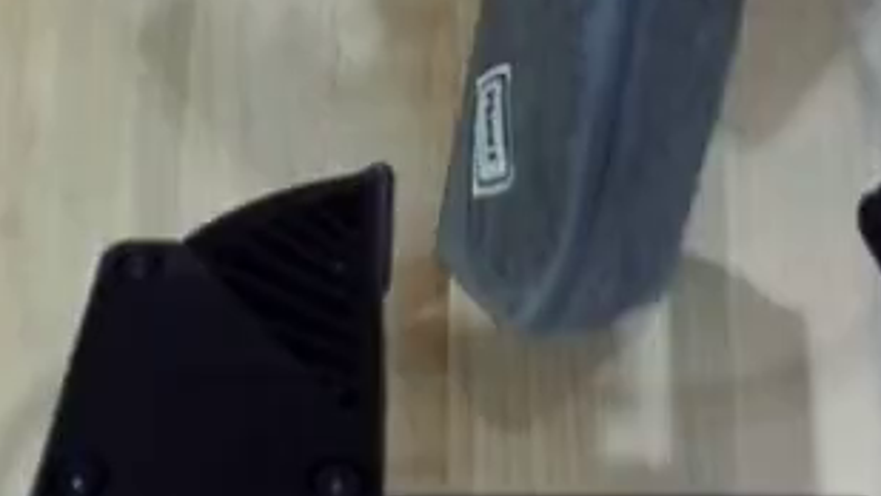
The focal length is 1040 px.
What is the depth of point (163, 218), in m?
0.347
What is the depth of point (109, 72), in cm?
35.9
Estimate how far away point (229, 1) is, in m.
0.364
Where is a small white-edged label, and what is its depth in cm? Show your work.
Position in the image: (497, 84)
Edges: (491, 69), (491, 195)
Apparent span = 195 - 69 = 126 px
Actual span ≈ 3.2 cm
Distance = focal length · actual span / apparent span = 1040 · 3.2 / 126 = 26.4 cm
